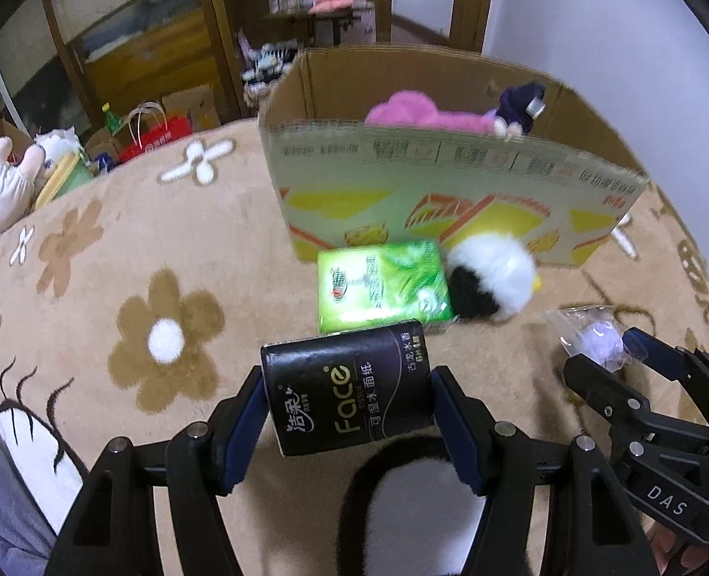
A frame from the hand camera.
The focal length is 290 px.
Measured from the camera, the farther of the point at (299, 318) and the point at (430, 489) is the point at (299, 318).
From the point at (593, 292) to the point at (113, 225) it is 483 mm.
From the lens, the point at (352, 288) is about 163 mm away.
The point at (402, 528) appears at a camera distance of 125 mm.
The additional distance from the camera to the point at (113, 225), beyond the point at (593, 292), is 57 mm.
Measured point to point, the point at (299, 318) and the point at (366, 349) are 90 mm apart.
